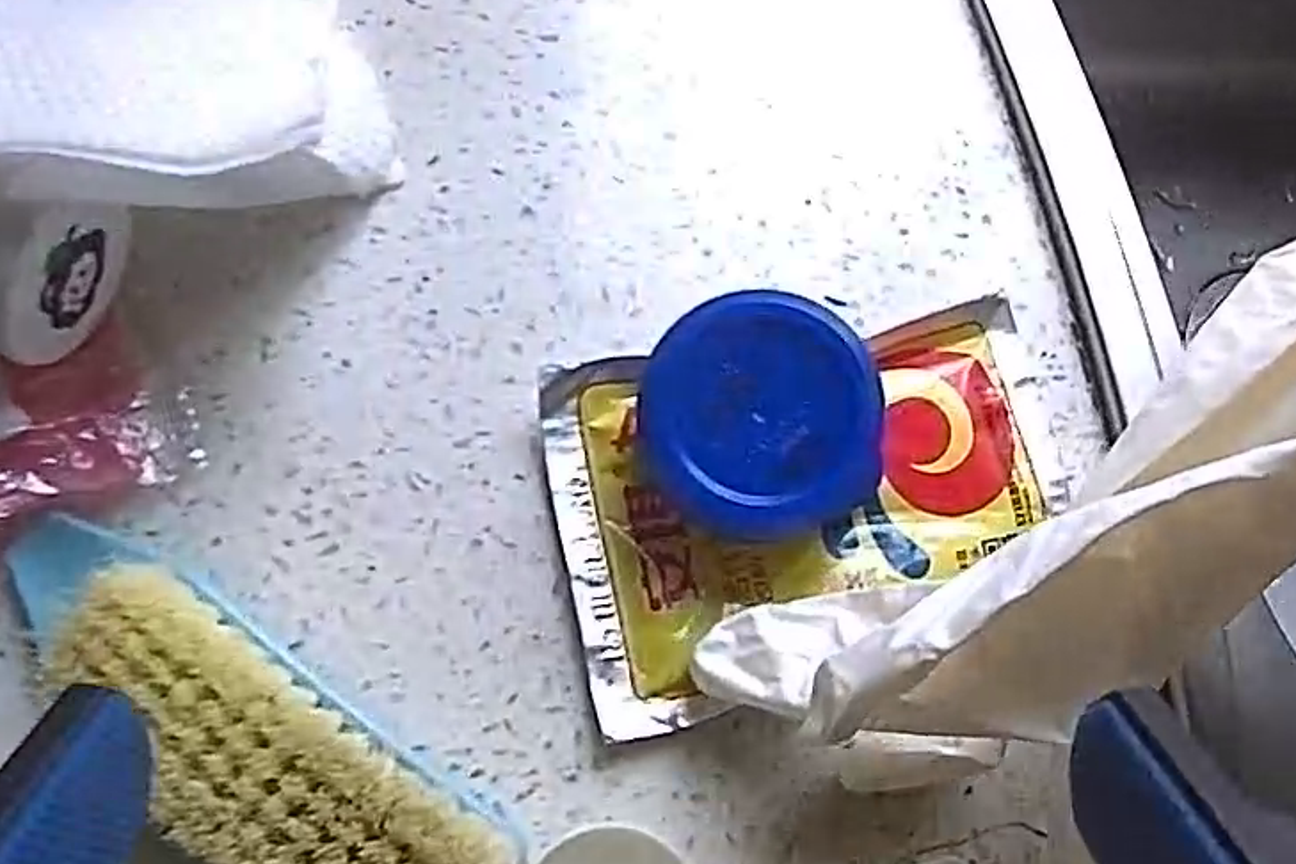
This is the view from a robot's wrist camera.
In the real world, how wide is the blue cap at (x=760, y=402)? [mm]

42mm

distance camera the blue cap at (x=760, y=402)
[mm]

186mm

